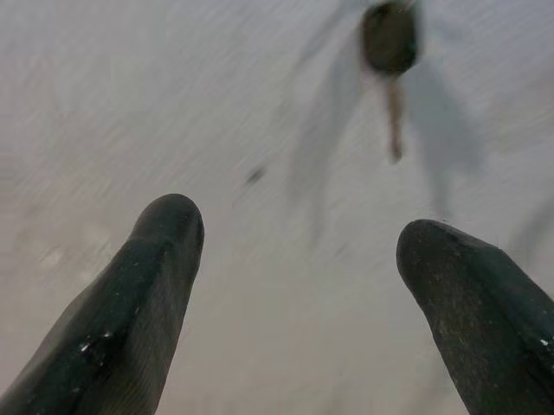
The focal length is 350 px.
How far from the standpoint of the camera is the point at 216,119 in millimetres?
193

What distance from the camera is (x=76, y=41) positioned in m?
0.17

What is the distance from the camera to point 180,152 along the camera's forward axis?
20.0 centimetres

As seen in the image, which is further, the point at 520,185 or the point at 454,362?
the point at 520,185

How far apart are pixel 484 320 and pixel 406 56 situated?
0.13m

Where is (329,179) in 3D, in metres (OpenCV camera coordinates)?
(0.030, -0.017, 0.215)

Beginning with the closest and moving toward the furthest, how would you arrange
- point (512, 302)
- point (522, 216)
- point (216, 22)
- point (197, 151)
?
point (512, 302)
point (216, 22)
point (197, 151)
point (522, 216)

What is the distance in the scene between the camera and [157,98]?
18.5 centimetres

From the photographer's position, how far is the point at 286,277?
0.810 ft

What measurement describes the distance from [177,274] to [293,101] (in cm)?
13.9

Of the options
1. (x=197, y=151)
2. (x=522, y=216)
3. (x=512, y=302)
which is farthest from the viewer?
(x=522, y=216)

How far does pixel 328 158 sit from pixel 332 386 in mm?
212

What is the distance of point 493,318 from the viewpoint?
64 mm

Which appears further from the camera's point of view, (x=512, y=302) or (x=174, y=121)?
(x=174, y=121)

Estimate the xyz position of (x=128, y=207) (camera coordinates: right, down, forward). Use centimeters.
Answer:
(-9.2, -0.1, 21.2)

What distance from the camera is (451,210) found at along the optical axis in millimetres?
231

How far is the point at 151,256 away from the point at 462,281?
2.55 inches

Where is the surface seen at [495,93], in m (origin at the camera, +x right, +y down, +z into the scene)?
(0.123, -0.065, 0.198)

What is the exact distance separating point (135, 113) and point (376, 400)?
12.23 inches

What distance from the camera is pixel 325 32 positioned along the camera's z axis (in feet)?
0.58

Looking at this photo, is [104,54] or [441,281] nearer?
[441,281]

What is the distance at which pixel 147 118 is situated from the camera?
19.0cm

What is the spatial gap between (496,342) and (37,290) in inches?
10.61
